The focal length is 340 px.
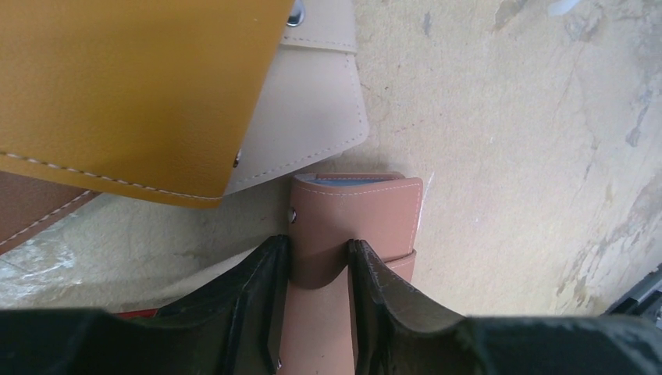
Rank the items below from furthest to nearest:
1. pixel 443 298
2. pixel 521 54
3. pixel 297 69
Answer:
pixel 443 298 → pixel 521 54 → pixel 297 69

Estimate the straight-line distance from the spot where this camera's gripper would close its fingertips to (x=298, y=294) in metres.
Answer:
0.02

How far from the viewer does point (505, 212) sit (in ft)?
0.83

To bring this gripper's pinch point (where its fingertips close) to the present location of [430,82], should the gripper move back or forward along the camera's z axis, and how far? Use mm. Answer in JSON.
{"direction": "forward", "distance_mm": 33}

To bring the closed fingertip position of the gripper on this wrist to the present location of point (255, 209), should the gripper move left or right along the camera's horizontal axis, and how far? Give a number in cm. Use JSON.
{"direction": "left", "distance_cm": 2.8}

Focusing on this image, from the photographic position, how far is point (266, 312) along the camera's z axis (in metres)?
0.11

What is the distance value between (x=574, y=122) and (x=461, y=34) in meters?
0.15

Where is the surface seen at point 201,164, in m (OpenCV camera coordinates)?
(-0.035, -0.006, 0.088)

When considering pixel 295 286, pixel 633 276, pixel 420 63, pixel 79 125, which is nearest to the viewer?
pixel 79 125

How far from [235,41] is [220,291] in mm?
63

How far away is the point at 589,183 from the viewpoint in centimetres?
31.3

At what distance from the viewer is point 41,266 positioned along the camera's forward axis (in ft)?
0.38

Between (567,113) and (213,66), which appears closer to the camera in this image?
(213,66)

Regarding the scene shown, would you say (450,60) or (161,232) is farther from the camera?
(450,60)

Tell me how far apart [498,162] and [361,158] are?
11.5cm

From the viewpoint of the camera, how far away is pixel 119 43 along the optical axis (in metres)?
0.07

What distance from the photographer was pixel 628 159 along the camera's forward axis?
343 millimetres

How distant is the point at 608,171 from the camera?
0.33 metres

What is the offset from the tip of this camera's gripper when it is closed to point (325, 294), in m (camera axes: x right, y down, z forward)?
(0.003, 0.023, 0.003)

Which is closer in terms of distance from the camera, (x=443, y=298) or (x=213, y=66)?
(x=213, y=66)

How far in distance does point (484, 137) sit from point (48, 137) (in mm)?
216

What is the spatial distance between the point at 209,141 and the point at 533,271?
318 millimetres

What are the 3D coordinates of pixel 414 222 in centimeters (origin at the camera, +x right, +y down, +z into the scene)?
(4.0, 1.7, 17.0)

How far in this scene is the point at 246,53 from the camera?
3.48 inches

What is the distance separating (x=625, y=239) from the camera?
1.335ft

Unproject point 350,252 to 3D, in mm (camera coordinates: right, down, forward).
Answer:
(6, 25, 132)

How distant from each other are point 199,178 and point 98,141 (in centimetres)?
2.5
